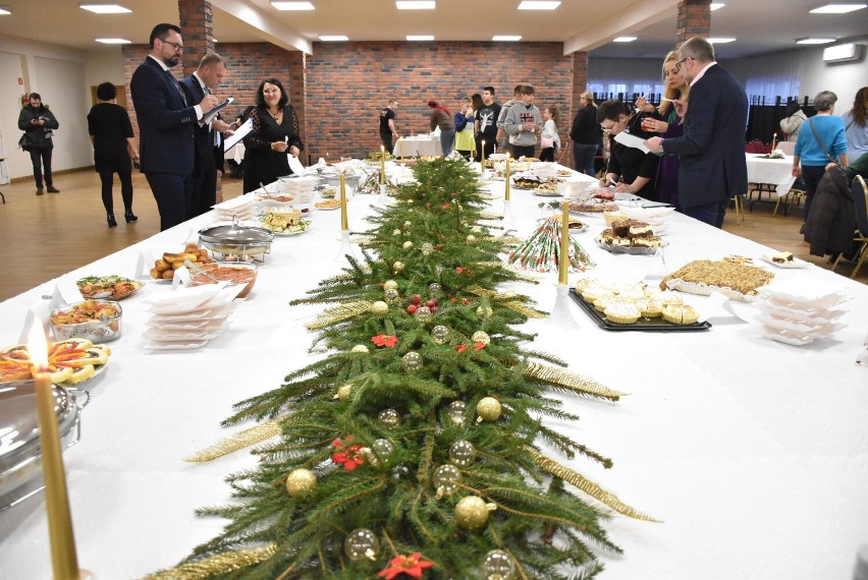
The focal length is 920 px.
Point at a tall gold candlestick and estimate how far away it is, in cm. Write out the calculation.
Position in the image: (563, 243)
Edges: (562, 285), (565, 196)
Size in the image = √((565 − 562)² + (285 − 196)²) = 89 px
Physical size ≈ 27.6 cm
Distance from the camera = focal length × physical size / size in the image = 920 × 27.6 / 89 = 285.3 cm
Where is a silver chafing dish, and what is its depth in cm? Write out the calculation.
Position in the image: (237, 241)
Edges: (199, 237), (270, 244)
Size in the image = √((270 − 199)² + (244 − 237)²) = 71 px
Physical size ≈ 28.2 cm
Distance from the camera = focal length × physical size / size in the image = 920 × 28.2 / 71 = 365.4 cm
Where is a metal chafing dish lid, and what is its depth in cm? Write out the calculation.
Position in the image: (236, 234)
Edges: (199, 233), (273, 235)
Size in the image = √((273 − 199)² + (235 − 233)²) = 74 px
Physical size ≈ 29.9 cm
Distance from the camera = focal length × physical size / size in the image = 920 × 29.9 / 74 = 371.7 cm
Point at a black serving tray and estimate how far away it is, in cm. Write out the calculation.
Position in the image: (638, 325)
Edges: (570, 296), (709, 328)
Size in the image = √((709 − 570)² + (328 − 296)²) = 143 px
Physical size ≈ 45.2 cm
Distance from the camera = focal length × physical size / size in the image = 920 × 45.2 / 143 = 290.8 cm
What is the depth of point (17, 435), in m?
2.09
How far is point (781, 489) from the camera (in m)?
2.13
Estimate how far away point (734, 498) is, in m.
2.10
